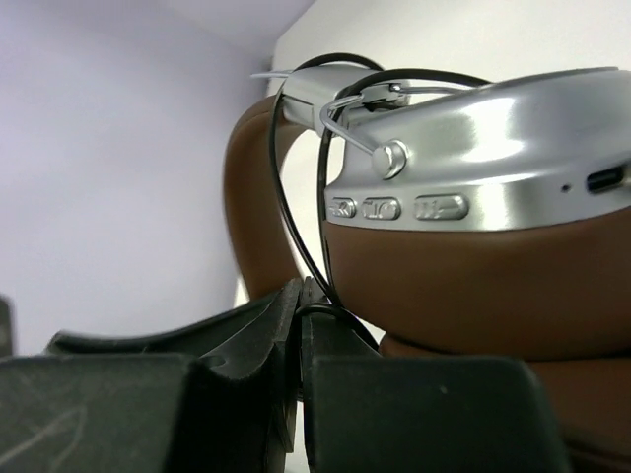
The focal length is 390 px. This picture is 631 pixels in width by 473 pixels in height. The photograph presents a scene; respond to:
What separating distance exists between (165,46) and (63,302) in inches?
18.72

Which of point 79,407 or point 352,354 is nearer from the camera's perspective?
point 79,407

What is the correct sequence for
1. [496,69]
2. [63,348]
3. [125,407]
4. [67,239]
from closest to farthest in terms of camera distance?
[125,407] < [63,348] < [496,69] < [67,239]

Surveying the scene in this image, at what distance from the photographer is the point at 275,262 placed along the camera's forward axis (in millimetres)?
209

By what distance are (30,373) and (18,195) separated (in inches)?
25.97

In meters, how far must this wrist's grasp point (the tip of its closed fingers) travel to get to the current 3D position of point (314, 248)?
0.336

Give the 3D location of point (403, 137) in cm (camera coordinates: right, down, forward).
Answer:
(1.9, -2.2, 8.4)

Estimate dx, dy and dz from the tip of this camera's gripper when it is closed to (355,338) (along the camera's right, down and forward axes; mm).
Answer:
(14, 4, -59)

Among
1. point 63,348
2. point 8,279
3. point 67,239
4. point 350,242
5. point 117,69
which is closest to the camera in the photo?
point 350,242

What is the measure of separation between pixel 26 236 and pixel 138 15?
431 mm

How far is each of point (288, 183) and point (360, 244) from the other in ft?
1.639

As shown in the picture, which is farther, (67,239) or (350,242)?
(67,239)

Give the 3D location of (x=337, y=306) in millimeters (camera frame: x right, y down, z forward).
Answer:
(6, 19, 112)

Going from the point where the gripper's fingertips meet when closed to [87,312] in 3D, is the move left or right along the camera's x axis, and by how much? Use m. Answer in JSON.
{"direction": "left", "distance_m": 0.338}

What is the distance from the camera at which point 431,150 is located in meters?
0.080

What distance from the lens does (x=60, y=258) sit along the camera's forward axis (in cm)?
56.7

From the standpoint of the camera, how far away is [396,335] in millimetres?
100

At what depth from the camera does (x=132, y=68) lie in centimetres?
66.8

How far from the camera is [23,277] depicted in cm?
54.0

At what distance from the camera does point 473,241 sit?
0.251 feet

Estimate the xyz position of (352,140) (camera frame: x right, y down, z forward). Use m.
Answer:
(0.008, -0.024, 0.093)

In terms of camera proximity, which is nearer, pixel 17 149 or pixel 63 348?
pixel 63 348

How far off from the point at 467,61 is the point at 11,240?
0.617 m

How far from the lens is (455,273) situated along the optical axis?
82mm

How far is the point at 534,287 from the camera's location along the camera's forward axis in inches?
3.00

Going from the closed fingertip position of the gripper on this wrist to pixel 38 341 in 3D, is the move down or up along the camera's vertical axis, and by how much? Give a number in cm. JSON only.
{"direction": "down", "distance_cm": 12.3}

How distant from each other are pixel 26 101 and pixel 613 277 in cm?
73.1
